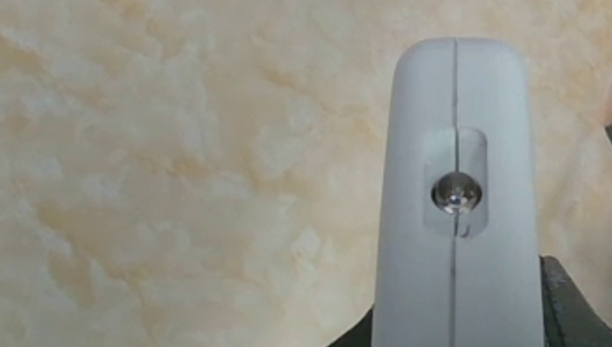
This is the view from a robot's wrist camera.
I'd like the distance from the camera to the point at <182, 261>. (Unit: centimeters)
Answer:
About 39.0 cm
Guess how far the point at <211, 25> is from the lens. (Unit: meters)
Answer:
About 0.426 m
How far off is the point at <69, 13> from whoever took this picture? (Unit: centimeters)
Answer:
About 39.9 cm
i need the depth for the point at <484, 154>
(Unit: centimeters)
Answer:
About 8.5 cm
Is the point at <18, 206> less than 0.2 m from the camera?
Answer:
No
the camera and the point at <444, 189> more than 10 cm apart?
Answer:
No
